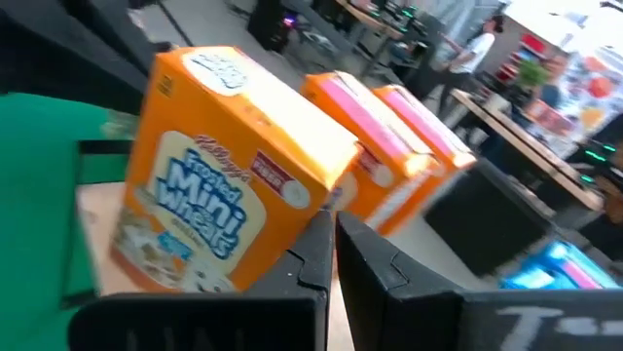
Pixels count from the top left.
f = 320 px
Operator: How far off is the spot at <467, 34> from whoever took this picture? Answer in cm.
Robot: Estimated at 374 cm.
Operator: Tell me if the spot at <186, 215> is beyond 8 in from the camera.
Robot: no
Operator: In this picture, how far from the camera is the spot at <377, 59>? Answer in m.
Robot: The spot at <377, 59> sits about 3.81 m away.
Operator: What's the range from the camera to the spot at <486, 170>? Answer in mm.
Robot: Roughly 2229 mm from the viewpoint.
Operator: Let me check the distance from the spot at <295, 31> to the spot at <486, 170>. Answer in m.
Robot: The distance is about 2.65 m.
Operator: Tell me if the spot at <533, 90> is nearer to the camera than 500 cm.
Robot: yes
